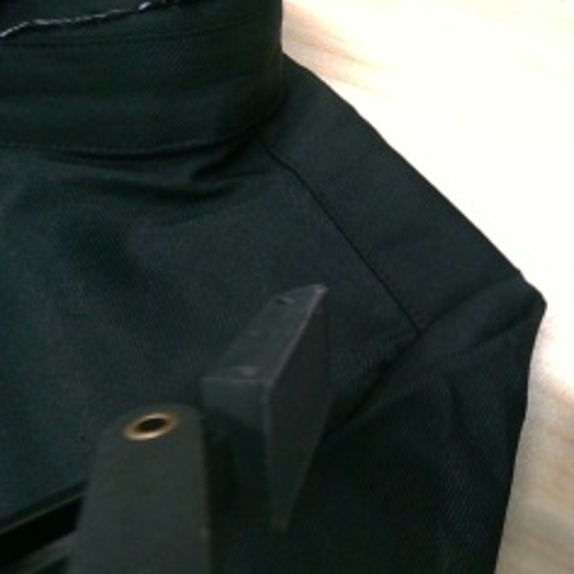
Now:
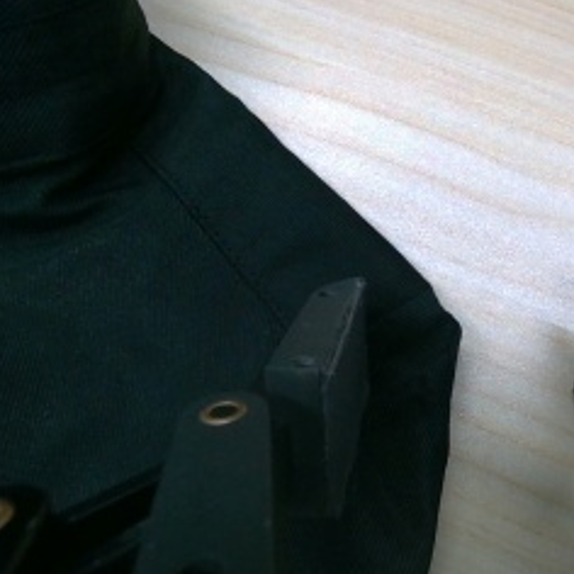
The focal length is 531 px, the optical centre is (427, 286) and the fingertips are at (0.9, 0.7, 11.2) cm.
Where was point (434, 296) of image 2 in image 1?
[522, 278]
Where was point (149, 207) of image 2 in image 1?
[277, 191]
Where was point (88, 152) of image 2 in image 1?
[230, 140]
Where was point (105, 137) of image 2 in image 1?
[244, 130]
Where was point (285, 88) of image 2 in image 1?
[396, 102]
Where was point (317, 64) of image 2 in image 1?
[425, 83]
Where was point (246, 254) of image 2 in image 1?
[362, 233]
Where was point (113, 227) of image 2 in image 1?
[245, 204]
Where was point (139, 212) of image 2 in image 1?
[268, 194]
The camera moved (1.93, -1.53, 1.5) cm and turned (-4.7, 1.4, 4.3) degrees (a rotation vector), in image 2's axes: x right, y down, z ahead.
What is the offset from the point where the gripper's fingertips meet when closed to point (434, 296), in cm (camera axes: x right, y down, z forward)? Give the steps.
In image 1: (522, 278)
Lens distortion: small
With the camera's turn undone = (522, 278) rotated by (4.7, -1.4, -4.3) degrees = (507, 228)
Shift in x = 507 - 434 = 73 px
Pixels from centre = 507 - 427 = 80 px
Depth = (focal length * move right - pixels from centre * move ahead) / shift = (531 * 1.93 - 80 * 1.5) / 73 = (1024.83 - 120) / 73 = 904.83 / 73 = 12.4 cm
Right of the camera = (x - centre x) * depth / focal length = (434 - 427) * 12.4 / 531 = 0.2 cm
Down from the camera = (y - centre y) * depth / focal length = (296 - 286) * 12.4 / 531 = 0.2 cm
From the fingertips = (right, down, depth) - fingertips = (0.2, 0.2, 12.4) - (0.9, 0.7, 11.2) = (-0.7, -0.5, 1.2) cm
Would closing now pinch that exact spot? maybe
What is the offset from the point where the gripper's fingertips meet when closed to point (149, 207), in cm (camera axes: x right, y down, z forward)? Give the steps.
In image 1: (277, 191)
Lens distortion: small
With the camera's turn undone = (277, 191) rotated by (4.7, -1.4, -4.3) degrees = (252, 157)
Shift in x = 252 - 149 = 103 px
Pixels from centre = 252 - 427 = -175 px
Depth = (focal length * move right - pixels from centre * move ahead) / shift = (531 * 1.93 - (-175) * 1.5) / 103 = (1024.83 - (-262.5)) / 103 = 1287.33 / 103 = 12.5 cm
Right of the camera = (x - centre x) * depth / focal length = (149 - 427) * 12.5 / 531 = -6.5 cm
Down from the camera = (y - centre y) * depth / focal length = (207 - 286) * 12.5 / 531 = -1.9 cm
From the fingertips = (right, down, depth) - fingertips = (-6.5, -1.9, 12.5) - (0.9, 0.7, 11.2) = (-7.4, -2.6, 1.3) cm
Would closing now pinch that exact spot? no
